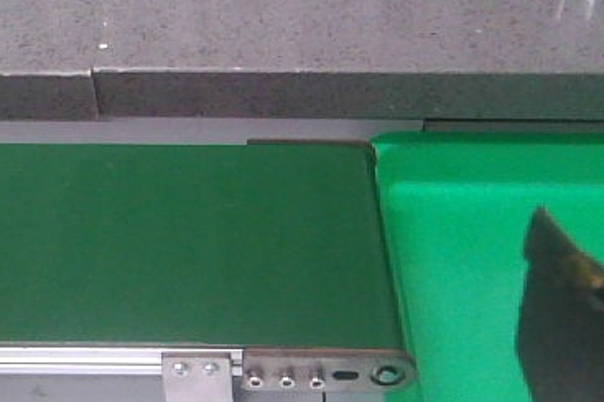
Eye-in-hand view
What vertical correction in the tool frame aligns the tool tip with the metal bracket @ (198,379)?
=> The up/down offset of the metal bracket @ (198,379) from the tool axis, in gripper coordinates, is 20.0 centimeters down.
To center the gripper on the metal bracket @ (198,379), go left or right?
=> The answer is left.
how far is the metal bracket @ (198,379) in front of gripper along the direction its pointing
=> Approx. 22.2 centimeters.
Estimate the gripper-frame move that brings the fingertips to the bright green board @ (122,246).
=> The gripper should go 6.2 centimeters to the left, 16.2 centimeters down and 28.2 centimeters forward.
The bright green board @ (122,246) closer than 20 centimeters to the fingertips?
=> no
